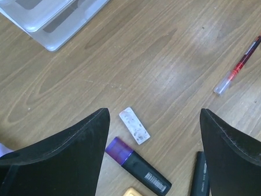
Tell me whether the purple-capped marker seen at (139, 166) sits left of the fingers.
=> Yep.
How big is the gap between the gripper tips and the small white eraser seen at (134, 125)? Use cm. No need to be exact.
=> 19
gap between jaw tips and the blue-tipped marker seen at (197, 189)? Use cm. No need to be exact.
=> 21
